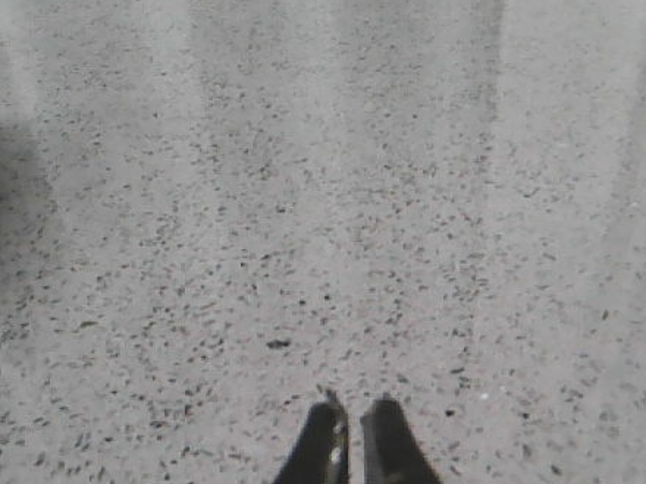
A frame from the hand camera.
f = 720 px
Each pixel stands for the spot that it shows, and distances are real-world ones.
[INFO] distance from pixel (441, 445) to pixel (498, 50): 25 cm
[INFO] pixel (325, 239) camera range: 23 cm
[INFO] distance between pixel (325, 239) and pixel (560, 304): 8 cm
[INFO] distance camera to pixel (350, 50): 36 cm
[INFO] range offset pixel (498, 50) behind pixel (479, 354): 17 cm
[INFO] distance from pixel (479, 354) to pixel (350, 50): 22 cm
